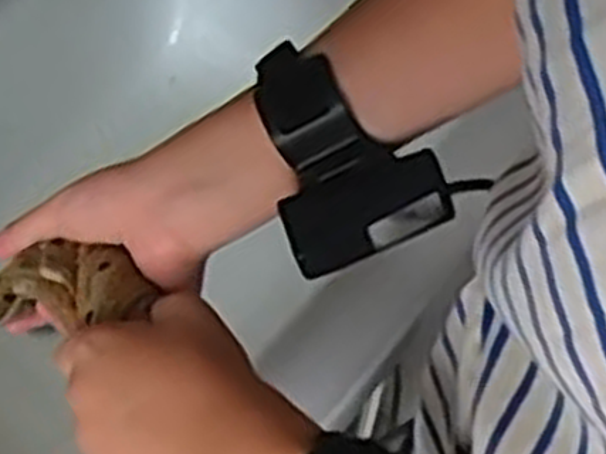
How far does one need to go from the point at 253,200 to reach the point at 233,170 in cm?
1.6

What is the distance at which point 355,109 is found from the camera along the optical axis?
47.9cm

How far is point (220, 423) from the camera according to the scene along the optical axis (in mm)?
435

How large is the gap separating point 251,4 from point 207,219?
41.7 centimetres

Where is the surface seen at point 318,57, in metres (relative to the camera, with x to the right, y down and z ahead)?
(0.006, -0.075, 0.488)

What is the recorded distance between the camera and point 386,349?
1.972 ft

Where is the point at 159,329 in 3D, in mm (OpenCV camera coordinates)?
(-63, 44, 475)

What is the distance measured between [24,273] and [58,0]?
30.7 cm

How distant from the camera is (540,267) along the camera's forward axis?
27.2cm

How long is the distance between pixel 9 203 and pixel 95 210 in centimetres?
28.0

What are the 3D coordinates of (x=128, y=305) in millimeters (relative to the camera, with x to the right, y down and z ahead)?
(-82, 37, 509)

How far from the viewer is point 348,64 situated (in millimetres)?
478

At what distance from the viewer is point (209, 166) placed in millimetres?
499

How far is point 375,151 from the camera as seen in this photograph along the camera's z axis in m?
0.479

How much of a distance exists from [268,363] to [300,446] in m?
0.190

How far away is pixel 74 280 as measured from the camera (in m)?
0.530

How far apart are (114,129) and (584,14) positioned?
62.8cm

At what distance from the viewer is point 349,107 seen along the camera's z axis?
47.8 cm
